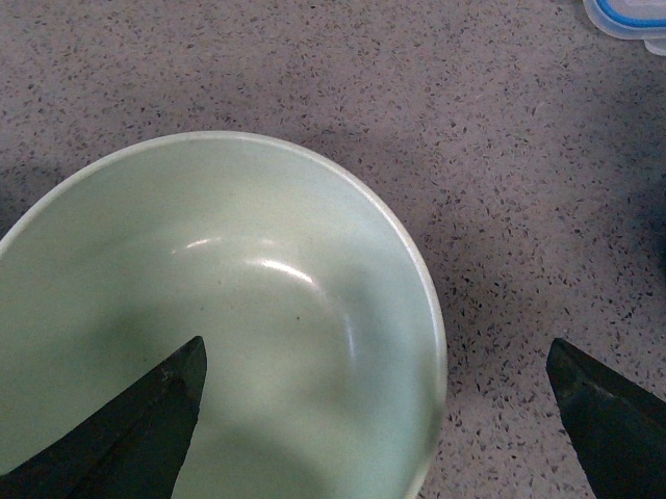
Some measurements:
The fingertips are 60 mm off the counter.
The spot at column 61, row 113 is 0 mm above the counter.
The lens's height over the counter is 162 mm.
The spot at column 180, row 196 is 34 mm above the counter.
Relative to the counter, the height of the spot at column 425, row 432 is 46 mm.
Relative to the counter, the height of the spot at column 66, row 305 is 32 mm.
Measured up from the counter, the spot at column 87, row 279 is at 27 mm.
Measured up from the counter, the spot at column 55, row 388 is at 26 mm.
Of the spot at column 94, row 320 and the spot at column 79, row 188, the spot at column 79, row 188 is higher.
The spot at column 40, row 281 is 46 mm above the counter.
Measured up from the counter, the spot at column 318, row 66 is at 0 mm.
